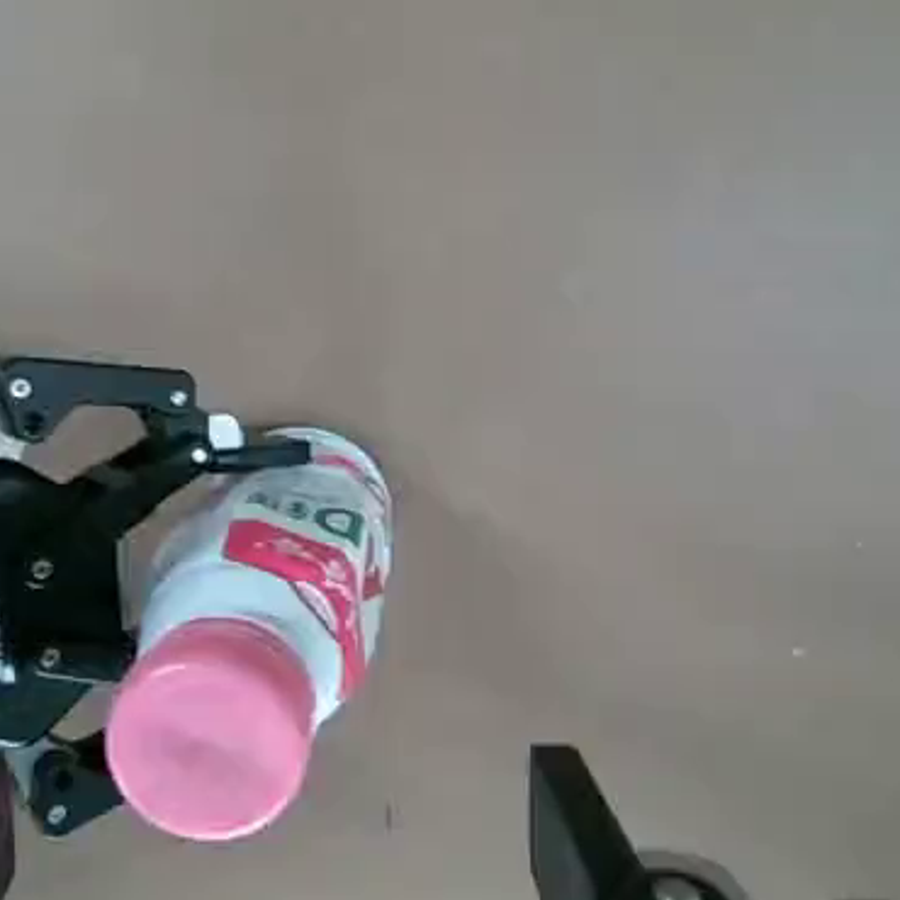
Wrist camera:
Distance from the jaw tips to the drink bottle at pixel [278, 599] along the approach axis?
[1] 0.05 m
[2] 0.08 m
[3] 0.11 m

1

